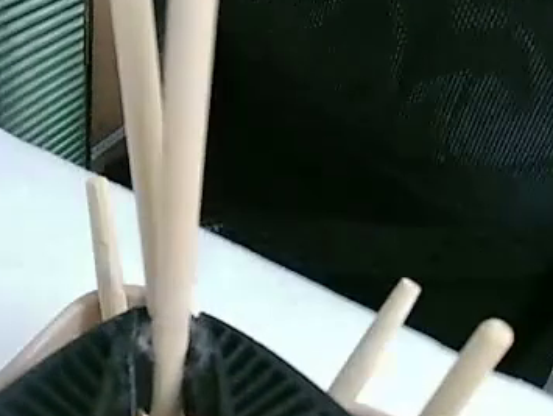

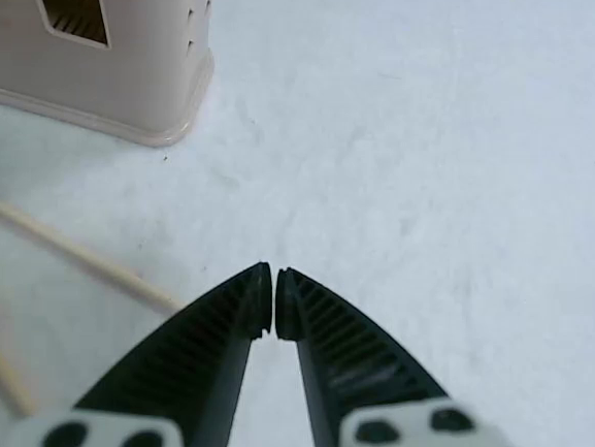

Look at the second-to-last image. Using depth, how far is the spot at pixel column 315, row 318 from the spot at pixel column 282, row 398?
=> Roughly 25.7 cm
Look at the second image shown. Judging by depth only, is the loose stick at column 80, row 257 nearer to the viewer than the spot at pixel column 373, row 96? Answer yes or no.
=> Yes
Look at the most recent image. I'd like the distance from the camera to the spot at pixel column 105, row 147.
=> Roughly 22.5 cm
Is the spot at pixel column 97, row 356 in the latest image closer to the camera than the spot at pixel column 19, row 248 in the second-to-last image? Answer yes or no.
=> Yes
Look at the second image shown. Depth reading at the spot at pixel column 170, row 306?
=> Roughly 20.0 cm
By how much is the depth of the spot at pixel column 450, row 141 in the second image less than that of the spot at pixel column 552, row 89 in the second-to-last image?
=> 18.2 cm
